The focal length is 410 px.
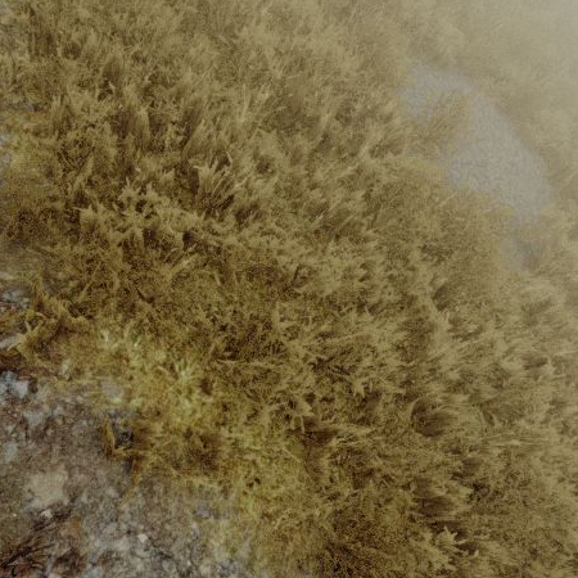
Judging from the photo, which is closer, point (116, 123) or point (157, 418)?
point (157, 418)

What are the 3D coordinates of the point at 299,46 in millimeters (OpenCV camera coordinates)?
(77, -2197, 3840)

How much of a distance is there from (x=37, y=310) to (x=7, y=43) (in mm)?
1982

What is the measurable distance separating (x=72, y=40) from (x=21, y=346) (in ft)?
7.00

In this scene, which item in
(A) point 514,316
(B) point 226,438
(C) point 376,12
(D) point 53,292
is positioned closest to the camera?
(D) point 53,292

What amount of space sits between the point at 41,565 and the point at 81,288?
1.41 meters

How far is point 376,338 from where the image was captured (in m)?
2.69

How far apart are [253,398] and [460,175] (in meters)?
4.33

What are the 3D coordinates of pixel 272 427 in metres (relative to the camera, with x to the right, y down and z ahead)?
(-0.12, 0.91, 2.67)

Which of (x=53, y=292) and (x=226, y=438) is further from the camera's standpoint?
(x=226, y=438)

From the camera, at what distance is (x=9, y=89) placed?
255cm

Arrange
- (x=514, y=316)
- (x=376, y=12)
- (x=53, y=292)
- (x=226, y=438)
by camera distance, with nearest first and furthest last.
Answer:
1. (x=53, y=292)
2. (x=226, y=438)
3. (x=514, y=316)
4. (x=376, y=12)

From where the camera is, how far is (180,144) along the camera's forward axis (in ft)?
10.6

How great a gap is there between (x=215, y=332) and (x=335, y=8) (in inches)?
177

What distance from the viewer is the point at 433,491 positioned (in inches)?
114

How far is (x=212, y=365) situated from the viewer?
8.56 feet

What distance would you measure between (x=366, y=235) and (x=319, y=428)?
1757mm

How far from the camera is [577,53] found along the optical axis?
30.6 ft

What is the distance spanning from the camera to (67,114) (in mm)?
2505

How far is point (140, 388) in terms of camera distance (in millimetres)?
2184

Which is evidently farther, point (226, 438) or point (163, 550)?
point (226, 438)

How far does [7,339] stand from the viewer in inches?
80.0

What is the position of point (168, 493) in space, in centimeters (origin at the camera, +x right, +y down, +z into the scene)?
(-66, 112, 216)
